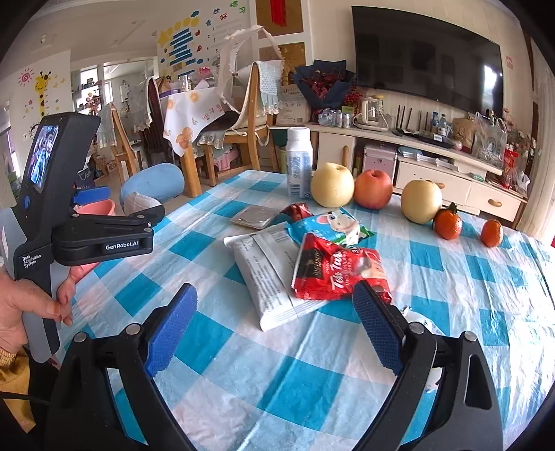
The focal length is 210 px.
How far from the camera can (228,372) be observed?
151mm

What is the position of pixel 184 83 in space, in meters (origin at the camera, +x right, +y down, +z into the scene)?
(-0.600, -0.952, 1.092)

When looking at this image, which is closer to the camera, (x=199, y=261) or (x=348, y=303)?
(x=348, y=303)

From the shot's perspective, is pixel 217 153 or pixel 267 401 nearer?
pixel 267 401

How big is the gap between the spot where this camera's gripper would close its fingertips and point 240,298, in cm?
11.0

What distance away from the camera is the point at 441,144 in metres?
0.968

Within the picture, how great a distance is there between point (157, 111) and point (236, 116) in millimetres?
576

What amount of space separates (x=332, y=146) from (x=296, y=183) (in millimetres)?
1074

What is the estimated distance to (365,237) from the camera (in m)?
0.276

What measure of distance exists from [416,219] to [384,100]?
1.370m

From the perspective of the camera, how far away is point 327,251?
225mm

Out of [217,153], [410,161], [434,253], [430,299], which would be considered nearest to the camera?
[430,299]

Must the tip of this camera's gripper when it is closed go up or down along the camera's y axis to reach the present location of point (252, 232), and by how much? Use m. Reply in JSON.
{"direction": "up", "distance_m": 0.028}

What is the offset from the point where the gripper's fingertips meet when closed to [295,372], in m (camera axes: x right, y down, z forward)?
(0.017, 0.089, 0.021)

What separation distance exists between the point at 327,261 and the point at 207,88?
1440 mm

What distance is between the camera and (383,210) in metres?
0.362

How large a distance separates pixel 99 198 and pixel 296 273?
25.4 centimetres

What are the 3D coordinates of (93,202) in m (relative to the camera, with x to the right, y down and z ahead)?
(-0.217, -0.029, 0.186)

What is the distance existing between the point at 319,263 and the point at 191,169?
1.391m

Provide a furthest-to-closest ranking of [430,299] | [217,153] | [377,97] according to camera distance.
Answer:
1. [217,153]
2. [377,97]
3. [430,299]

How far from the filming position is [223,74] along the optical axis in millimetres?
1078

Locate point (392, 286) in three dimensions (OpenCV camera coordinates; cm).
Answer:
(14.2, 7.1, 22.0)

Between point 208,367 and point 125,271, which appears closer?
point 208,367

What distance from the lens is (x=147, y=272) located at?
0.256 metres

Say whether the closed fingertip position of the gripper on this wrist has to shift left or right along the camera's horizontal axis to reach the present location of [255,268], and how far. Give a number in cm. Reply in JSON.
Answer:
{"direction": "left", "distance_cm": 2.2}

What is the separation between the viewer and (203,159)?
164.6cm

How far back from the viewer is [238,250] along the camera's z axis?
0.851ft
